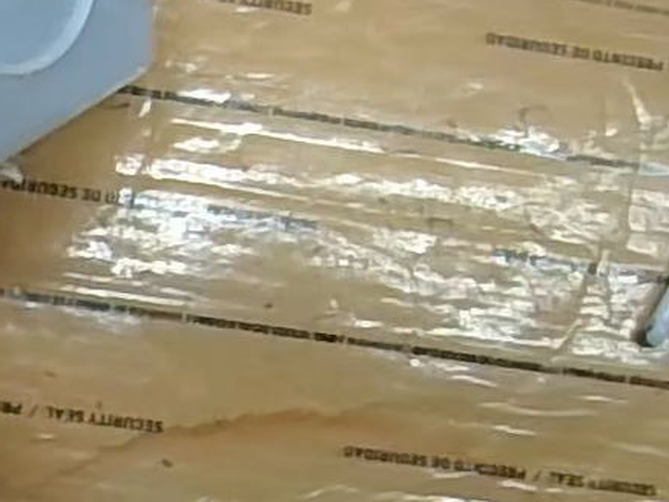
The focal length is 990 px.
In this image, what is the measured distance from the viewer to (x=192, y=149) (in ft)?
0.891

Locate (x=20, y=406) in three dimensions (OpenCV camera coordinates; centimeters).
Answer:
(-8.5, 4.2, 26.5)

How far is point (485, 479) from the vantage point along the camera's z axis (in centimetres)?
28.3

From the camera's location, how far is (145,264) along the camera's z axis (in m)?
0.269

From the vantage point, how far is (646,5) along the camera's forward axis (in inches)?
11.33

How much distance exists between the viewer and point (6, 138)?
0.563 feet

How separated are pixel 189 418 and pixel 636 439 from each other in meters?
0.127

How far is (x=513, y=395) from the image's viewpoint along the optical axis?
0.928 feet

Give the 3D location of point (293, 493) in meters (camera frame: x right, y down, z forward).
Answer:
(-0.011, 0.067, 0.275)

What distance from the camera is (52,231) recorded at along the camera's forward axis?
10.44 inches

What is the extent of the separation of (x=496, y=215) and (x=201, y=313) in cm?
8.7

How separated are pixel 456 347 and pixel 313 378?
4.1cm

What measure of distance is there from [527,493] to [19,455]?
5.51 inches

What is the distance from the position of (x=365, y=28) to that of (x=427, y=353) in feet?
0.304

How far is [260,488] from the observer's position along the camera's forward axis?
274 mm

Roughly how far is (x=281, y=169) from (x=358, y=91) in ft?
0.101

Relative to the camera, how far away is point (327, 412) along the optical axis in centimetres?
27.4

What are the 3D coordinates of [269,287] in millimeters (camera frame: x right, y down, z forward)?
(-18, 10, 273)
